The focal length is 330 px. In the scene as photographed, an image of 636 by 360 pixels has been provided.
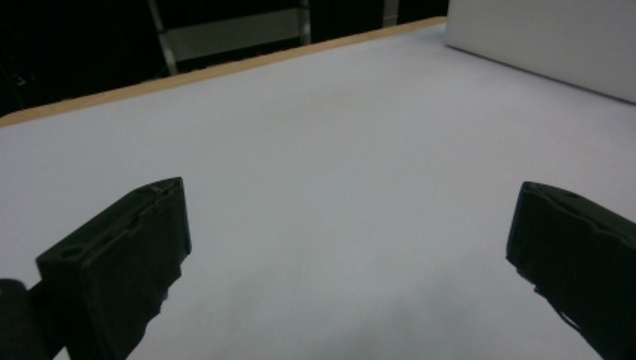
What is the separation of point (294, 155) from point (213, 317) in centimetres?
14.7

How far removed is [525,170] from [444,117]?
93 mm

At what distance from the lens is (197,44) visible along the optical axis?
161.5 cm

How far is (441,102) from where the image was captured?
342 millimetres

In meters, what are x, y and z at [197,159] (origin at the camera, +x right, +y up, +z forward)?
(-0.101, 0.018, 0.273)

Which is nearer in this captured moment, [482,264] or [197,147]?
[482,264]

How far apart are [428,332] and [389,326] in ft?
0.060

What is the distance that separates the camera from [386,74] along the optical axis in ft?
1.337

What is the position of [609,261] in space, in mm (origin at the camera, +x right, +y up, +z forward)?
(58, -16, 64)

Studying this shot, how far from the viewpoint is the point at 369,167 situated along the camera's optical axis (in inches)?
10.16

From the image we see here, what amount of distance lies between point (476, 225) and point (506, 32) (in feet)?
1.031

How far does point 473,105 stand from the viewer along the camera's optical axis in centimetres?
33.4

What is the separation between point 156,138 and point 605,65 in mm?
451

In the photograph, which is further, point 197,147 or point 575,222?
point 197,147

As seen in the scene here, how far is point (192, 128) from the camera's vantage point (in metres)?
0.316

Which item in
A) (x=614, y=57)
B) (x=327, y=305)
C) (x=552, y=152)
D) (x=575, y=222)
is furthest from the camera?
(x=614, y=57)

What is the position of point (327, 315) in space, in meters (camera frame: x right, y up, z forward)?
(0.005, -0.068, 0.163)

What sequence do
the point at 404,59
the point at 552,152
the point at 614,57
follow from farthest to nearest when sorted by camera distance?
1. the point at 404,59
2. the point at 614,57
3. the point at 552,152

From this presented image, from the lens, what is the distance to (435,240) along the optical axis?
199mm

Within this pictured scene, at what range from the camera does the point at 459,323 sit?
158 millimetres

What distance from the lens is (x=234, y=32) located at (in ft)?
5.491

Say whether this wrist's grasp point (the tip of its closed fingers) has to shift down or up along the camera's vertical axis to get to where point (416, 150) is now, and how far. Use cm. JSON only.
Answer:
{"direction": "up", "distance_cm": 2.7}

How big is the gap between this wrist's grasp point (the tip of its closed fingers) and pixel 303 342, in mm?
87

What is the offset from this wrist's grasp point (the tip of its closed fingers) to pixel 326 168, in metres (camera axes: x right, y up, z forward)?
(-0.003, 0.011, 0.147)

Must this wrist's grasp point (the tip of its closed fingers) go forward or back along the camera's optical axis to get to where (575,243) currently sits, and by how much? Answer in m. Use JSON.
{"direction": "back", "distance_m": 0.041}

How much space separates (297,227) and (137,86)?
376 mm

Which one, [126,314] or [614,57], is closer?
[126,314]
